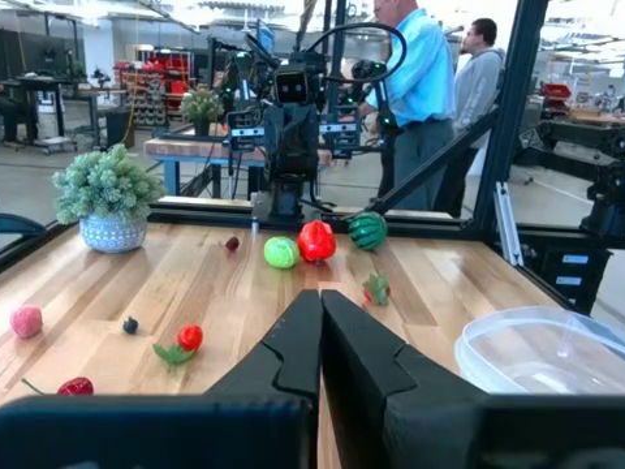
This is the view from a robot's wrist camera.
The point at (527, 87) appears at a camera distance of 70.7 centimetres.
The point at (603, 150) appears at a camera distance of 83.3 centimetres.
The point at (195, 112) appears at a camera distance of 210.8 centimetres.
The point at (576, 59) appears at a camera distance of 395.0 centimetres.
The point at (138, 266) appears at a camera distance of 57.3 centimetres.
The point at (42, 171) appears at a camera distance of 394.0 centimetres.
